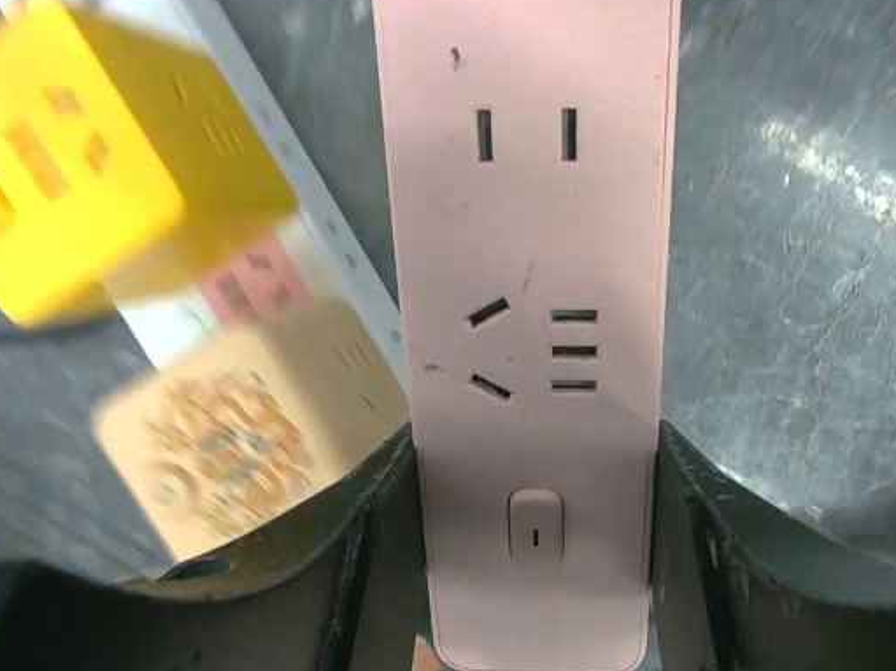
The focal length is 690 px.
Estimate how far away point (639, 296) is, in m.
0.110
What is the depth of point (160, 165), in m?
0.157
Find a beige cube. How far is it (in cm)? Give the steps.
Location: (228, 435)
Edges: (132, 490), (378, 351)
Span in pixels = √((378 − 132)² + (490 − 351)²) = 283 px
True span ≈ 7.4 cm
Depth = focal length × true span ÷ span in pixels = 690 × 7.4 ÷ 283 = 18.0 cm
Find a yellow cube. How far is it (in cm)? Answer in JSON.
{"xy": [127, 172], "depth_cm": 15.8}
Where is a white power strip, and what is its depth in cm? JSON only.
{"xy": [162, 0], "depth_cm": 20.8}
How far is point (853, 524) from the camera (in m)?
0.240
